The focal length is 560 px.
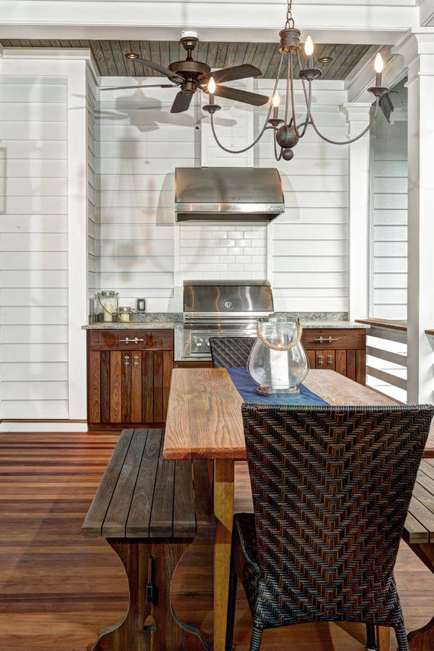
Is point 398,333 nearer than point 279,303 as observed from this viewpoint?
Yes

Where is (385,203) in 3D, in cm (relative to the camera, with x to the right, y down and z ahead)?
(149, -108, 491)

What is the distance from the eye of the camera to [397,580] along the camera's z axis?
2.26 m

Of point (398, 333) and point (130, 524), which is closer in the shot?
point (130, 524)

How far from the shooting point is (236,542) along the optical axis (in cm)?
181

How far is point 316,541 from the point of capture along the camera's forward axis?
1.35 m

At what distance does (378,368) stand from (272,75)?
2.83m

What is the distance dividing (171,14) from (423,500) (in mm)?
3141

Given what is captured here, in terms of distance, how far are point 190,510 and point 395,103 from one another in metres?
4.03

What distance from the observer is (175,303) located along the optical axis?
5.25m

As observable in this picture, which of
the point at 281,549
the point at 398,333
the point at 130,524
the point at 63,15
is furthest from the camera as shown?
the point at 398,333

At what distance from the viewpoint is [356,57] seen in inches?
183

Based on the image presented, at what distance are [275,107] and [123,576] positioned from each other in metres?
2.32

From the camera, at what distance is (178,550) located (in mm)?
1789

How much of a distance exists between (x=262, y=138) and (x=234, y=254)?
112 cm

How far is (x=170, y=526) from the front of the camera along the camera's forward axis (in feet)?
5.69

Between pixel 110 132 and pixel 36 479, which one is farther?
pixel 110 132

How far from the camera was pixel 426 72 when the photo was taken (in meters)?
3.54

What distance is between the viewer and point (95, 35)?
12.0 ft

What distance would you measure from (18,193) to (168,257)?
4.62 feet

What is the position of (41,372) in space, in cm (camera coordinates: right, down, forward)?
(-149, 40, 477)

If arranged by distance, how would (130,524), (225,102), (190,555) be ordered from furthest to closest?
1. (225,102)
2. (190,555)
3. (130,524)

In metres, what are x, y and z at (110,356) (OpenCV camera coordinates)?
(-0.88, 0.26, 4.64)
